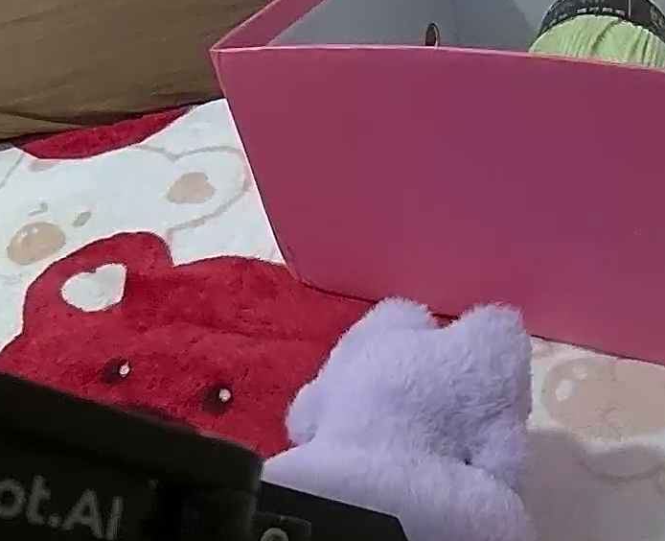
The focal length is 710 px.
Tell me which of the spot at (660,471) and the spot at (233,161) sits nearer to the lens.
The spot at (660,471)
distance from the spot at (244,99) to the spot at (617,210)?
About 128 mm
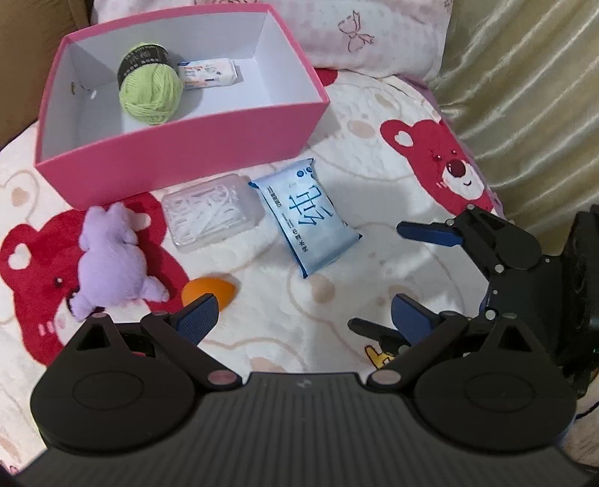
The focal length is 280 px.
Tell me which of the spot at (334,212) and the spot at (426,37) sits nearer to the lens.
The spot at (334,212)
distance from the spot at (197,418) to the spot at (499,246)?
About 221 mm
